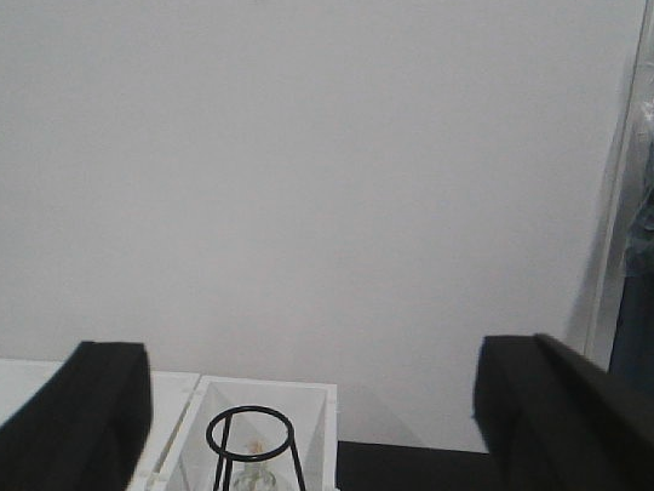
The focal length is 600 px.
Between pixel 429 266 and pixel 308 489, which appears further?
pixel 429 266

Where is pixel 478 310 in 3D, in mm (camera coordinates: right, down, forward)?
(179, 77, 711)

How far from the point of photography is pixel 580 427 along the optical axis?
0.296 ft

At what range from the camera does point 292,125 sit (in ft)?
2.157

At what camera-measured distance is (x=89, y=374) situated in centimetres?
9.9

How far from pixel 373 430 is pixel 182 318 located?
0.279 metres

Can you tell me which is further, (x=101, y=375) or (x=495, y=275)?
(x=495, y=275)

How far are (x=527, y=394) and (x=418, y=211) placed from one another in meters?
0.591

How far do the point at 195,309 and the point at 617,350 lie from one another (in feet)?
1.612

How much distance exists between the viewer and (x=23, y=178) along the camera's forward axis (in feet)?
2.256

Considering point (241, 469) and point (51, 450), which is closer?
point (51, 450)

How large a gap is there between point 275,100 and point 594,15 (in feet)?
1.123

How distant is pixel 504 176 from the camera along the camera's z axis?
66.4cm

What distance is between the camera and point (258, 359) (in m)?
0.743

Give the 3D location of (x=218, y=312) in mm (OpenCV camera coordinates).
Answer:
(-132, 82, 727)

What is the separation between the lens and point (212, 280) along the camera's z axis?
0.715 m

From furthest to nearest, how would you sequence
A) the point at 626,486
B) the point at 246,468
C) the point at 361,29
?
1. the point at 361,29
2. the point at 246,468
3. the point at 626,486

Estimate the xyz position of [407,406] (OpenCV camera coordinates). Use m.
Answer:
(0.100, 0.200, 0.753)

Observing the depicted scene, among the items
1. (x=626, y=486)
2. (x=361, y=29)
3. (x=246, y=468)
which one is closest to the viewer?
(x=626, y=486)

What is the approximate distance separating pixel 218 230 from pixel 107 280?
0.153 metres

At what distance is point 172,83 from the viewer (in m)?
0.650

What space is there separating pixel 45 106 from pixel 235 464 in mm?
441

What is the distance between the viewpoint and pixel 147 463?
1.766ft
